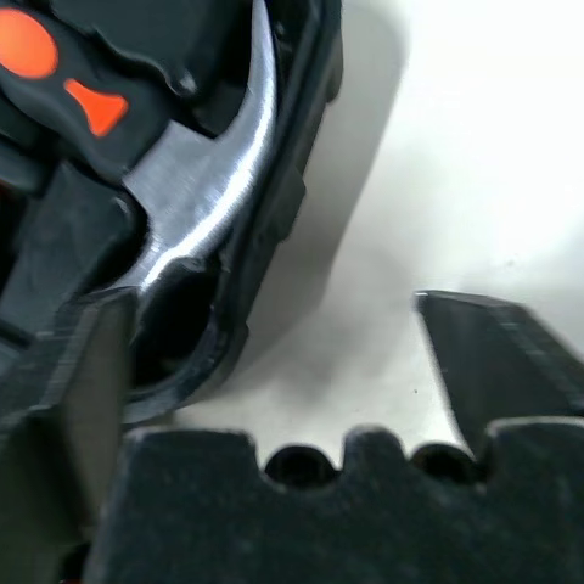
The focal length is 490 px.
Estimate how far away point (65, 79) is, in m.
0.141
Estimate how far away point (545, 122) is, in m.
0.122
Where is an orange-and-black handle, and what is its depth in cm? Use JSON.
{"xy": [111, 116], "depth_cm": 13.5}
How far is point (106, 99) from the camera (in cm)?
13.7
